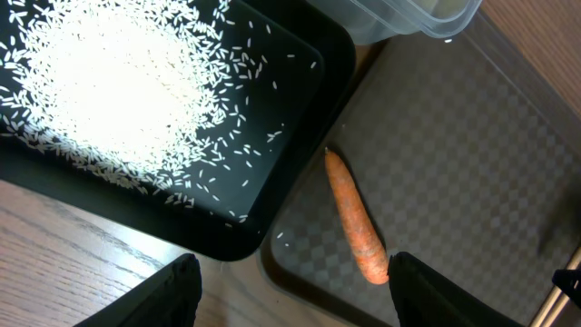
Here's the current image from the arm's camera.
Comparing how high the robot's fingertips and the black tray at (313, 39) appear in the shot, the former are lower.
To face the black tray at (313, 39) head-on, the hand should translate 16mm to the right and 58mm up.
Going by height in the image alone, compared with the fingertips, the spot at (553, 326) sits lower.
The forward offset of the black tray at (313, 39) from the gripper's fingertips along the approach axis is 177mm.
